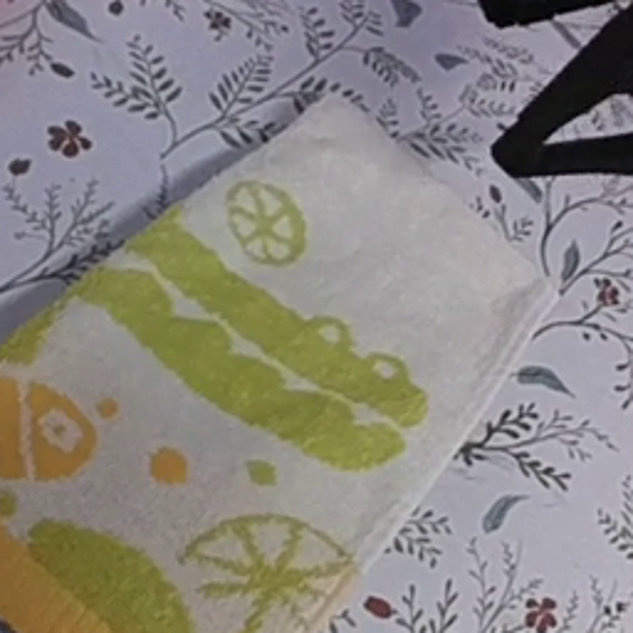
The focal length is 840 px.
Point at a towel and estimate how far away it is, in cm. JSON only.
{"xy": [147, 498], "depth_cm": 22.1}
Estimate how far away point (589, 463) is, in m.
0.310
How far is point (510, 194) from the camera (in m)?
0.379
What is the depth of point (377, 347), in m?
0.282
